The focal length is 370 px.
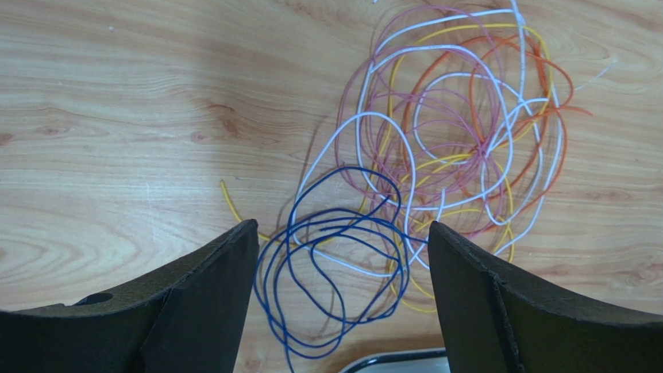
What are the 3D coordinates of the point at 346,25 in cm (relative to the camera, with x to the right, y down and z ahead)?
(0.9, -10.0, 23.0)

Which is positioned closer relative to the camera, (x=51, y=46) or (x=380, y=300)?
(x=51, y=46)

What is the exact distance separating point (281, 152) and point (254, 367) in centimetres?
16.0

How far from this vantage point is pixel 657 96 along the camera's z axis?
0.310m

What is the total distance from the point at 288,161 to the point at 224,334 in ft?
0.479

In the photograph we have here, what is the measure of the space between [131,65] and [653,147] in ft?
1.376

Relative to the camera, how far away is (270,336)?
27.2 centimetres

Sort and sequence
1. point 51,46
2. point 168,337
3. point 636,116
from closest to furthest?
point 168,337, point 51,46, point 636,116

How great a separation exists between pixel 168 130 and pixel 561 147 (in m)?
0.292

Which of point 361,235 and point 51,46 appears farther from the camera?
point 361,235

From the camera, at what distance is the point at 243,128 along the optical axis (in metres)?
0.230

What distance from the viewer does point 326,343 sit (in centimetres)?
28.5

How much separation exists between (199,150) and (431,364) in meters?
0.243

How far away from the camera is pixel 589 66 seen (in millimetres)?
284

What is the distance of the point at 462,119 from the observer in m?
0.266

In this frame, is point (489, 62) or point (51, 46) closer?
point (51, 46)

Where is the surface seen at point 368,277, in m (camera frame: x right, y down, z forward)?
(0.028, 0.068, 0.280)

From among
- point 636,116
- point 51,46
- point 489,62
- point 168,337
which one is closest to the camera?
point 168,337

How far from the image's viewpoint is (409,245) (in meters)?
0.281

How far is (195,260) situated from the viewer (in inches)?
4.03

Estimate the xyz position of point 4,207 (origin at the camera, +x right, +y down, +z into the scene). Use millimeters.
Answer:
(-179, 12, 209)

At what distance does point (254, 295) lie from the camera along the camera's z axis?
26.0 centimetres

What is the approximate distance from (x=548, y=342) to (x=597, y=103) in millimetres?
311
